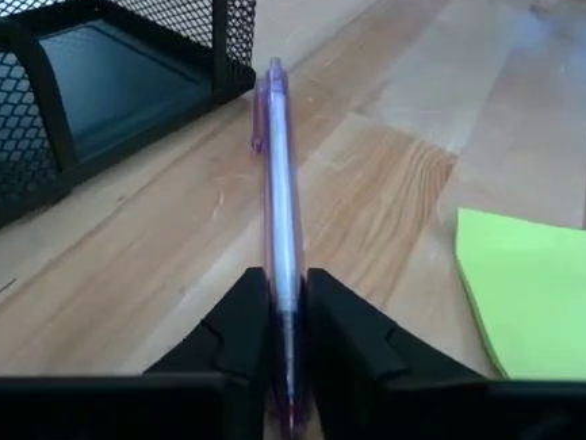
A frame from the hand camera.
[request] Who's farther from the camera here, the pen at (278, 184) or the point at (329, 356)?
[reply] The pen at (278, 184).
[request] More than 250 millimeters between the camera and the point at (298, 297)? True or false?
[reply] False.
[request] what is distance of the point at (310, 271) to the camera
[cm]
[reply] 10.7 centimeters.
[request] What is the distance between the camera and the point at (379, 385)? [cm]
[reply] 6.2 centimeters.
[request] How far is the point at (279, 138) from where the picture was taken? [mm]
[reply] 133 millimeters.
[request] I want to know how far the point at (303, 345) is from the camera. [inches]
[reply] 3.7 inches.
